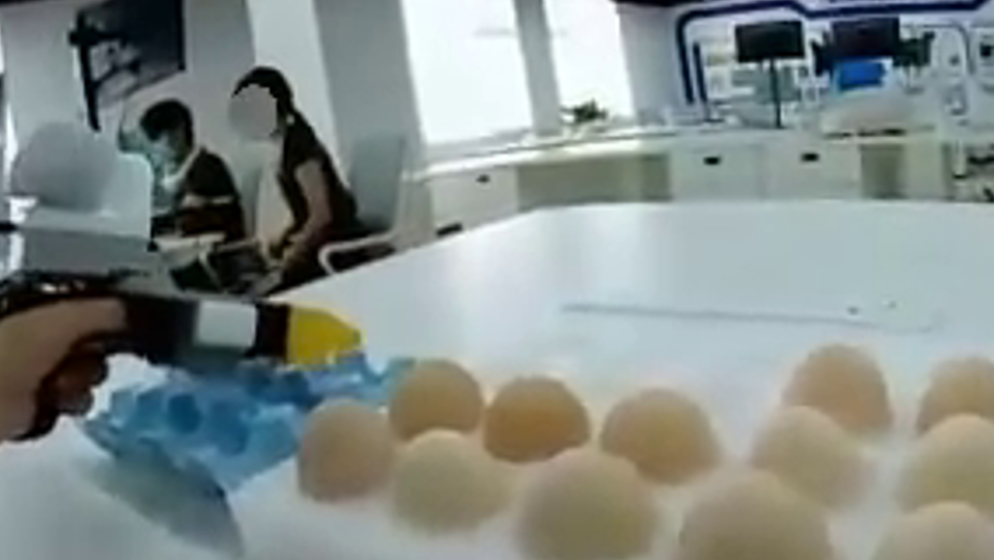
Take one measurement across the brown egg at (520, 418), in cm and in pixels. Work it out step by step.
True span ≈ 4.0 cm
Edges: (484, 418), (586, 418)
Span in the image = 586 - 484 = 102 px
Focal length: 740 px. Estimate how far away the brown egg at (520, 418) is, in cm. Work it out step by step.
Depth = focal length · true span / span in the image = 740 · 4.0 / 102 = 29.0 cm
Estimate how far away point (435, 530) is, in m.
0.23
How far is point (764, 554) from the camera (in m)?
0.17
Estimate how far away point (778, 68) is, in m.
5.38
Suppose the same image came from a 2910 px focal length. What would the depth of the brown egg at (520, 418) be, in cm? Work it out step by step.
Depth = focal length · true span / span in the image = 2910 · 4.0 / 102 = 114.1 cm
